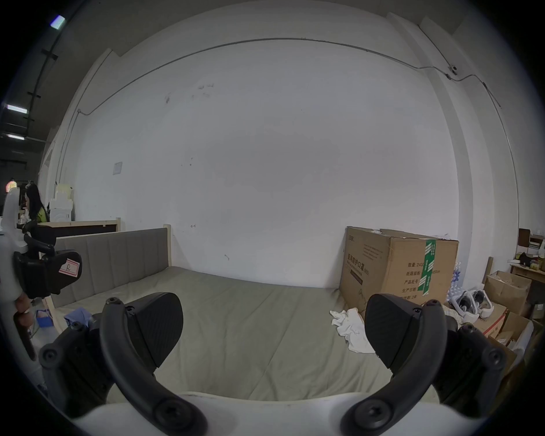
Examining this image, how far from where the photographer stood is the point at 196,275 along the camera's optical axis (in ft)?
3.97

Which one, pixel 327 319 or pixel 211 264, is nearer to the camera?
pixel 327 319

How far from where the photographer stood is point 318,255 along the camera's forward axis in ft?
3.98

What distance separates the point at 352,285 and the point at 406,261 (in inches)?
17.39

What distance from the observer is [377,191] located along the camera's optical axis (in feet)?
3.74

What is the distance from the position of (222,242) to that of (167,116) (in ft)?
5.02

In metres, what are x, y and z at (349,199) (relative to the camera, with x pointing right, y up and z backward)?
(0.590, 0.144, -1.176)

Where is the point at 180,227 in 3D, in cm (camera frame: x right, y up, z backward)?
(-83.4, -8.4, -134.4)

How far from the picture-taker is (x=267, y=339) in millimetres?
586

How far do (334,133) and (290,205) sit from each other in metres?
0.71

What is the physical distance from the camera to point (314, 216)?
121.3 centimetres

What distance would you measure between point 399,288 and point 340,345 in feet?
1.19

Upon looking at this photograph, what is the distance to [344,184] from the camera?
3.867 ft

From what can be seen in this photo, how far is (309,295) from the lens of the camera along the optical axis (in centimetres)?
105.4

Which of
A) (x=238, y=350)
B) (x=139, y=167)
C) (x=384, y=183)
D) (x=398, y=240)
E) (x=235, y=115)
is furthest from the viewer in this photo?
(x=139, y=167)

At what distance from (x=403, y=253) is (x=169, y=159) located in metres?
1.91

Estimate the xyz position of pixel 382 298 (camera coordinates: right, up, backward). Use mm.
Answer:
(59, -43, -69)

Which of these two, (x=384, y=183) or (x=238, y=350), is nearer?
(x=238, y=350)

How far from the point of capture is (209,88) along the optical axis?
1.31 metres

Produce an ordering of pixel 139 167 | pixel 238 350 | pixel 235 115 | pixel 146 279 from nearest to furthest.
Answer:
pixel 238 350 < pixel 146 279 < pixel 235 115 < pixel 139 167

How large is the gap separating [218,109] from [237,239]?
122.4cm

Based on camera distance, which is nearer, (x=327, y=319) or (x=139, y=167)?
(x=327, y=319)

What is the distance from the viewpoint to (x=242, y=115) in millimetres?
1269
